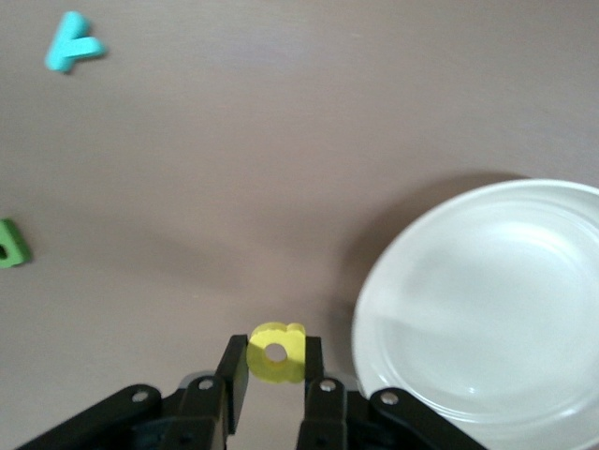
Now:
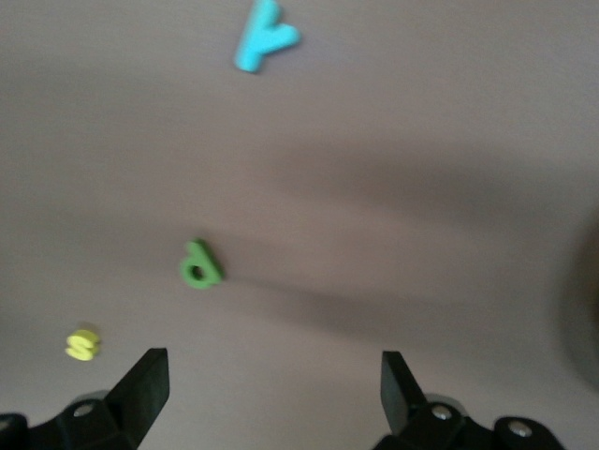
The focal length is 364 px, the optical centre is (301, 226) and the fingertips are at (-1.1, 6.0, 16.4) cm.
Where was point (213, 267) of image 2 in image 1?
[17, 247]
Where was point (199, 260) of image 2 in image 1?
[2, 238]
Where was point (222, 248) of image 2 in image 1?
[29, 229]
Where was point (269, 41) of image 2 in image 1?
[74, 48]
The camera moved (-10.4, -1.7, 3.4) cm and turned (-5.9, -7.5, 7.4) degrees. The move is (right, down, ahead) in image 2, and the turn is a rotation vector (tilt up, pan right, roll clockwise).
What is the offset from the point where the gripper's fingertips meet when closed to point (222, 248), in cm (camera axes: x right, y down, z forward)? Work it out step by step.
In image 1: (29, 229)
Lens distortion: small
With the camera's turn undone = (29, 229) rotated by (5.9, 7.5, -7.4) degrees = (97, 222)
Disparity in x = 97 − 222 = -125 px
Pixels from centre = 97 − 301 = -204 px
Depth = (focal length × move right − pixels from centre × move ahead) / disparity = (364 × (-10.4) − (-204) × 3.4) / (-125) = (-3785.6 − (-693.6)) / (-125) = -3092 / (-125) = 24.7 cm
Right of the camera = (x − centre x) × depth / focal length = (222 − 301) × 24.7 / 364 = -5.4 cm
Down from the camera = (y − centre y) × depth / focal length = (248 − 226) × 24.7 / 364 = 1.5 cm
From the fingertips = (right, down, depth) − fingertips = (-5.4, 1.5, 24.7) − (-1.1, 6.0, 16.4) = (-4.3, -4.5, 8.3) cm
Between the fingers? no
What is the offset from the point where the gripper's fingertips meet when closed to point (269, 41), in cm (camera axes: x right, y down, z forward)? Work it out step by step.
In image 1: (74, 48)
Lens distortion: small
With the camera's turn undone = (74, 48) rotated by (5.9, 7.5, -7.4) degrees = (104, 42)
Disparity in x = 104 − 269 = -165 px
Pixels from centre = 104 − 301 = -197 px
Depth = (focal length × move right − pixels from centre × move ahead) / disparity = (364 × (-10.4) − (-197) × 3.4) / (-165) = (-3785.6 − (-669.8)) / (-165) = -3115.8 / (-165) = 18.9 cm
Right of the camera = (x − centre x) × depth / focal length = (269 − 301) × 18.9 / 364 = -1.7 cm
Down from the camera = (y − centre y) × depth / focal length = (41 − 226) × 18.9 / 364 = -9.6 cm
From the fingertips = (right, down, depth) − fingertips = (-1.7, -9.6, 18.9) − (-1.1, 6.0, 16.4) = (-0.6, -15.6, 2.5) cm
Between the fingers? no
